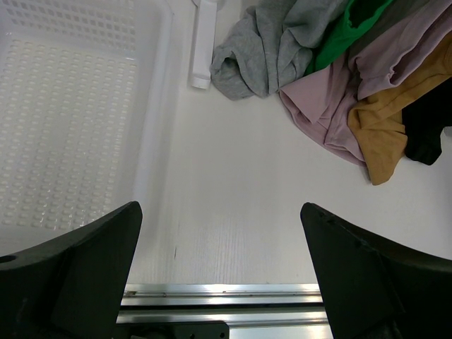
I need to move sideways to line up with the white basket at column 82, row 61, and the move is 21 cm left.
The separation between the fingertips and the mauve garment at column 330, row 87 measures 38 cm.
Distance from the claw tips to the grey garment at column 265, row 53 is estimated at 37 cm.
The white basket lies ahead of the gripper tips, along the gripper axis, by 30 cm.
